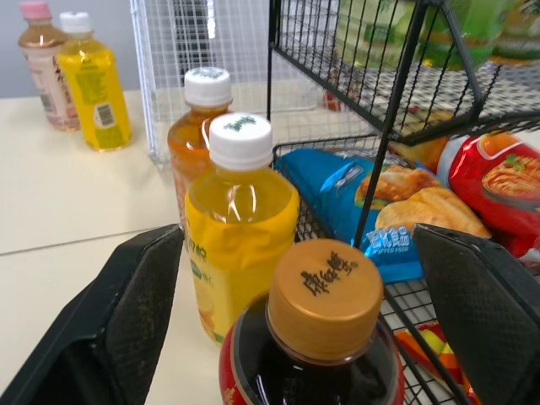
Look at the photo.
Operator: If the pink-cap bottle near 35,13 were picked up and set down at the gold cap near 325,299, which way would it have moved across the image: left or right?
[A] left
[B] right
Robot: [B] right
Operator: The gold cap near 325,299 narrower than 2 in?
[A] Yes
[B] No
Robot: [A] Yes
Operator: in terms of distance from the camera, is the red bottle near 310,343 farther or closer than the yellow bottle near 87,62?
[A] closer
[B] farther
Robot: [A] closer
